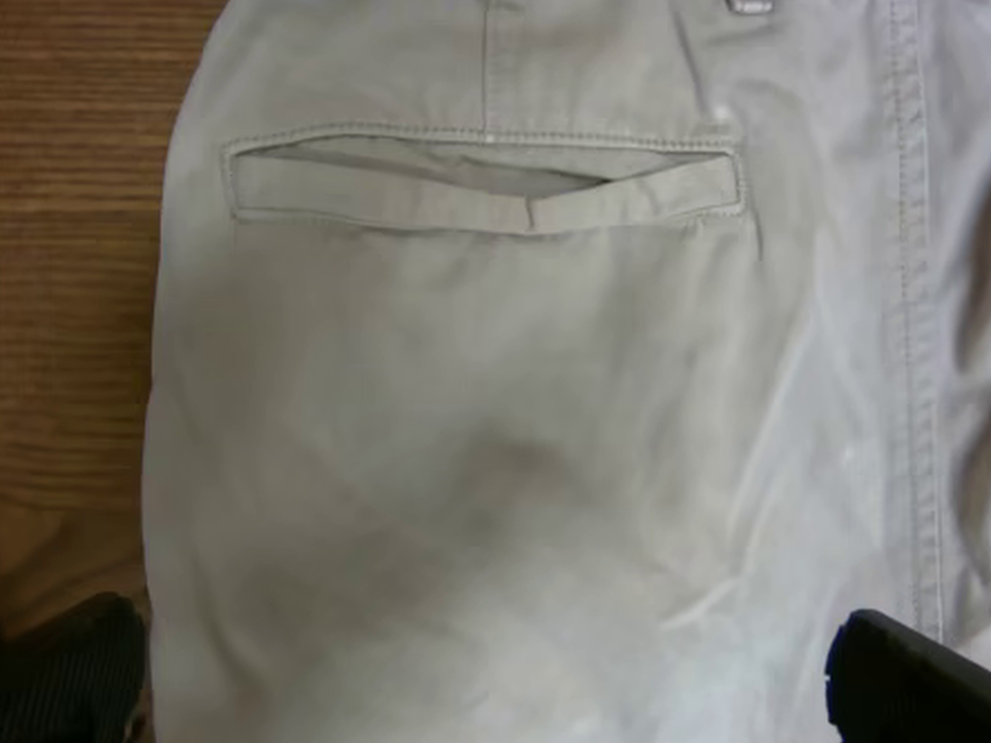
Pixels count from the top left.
To grasp the grey garment at pixel x=614, y=409, the jaws have to slide right.
The grey garment at pixel x=614, y=409 appears at a camera distance of 0.235 m.
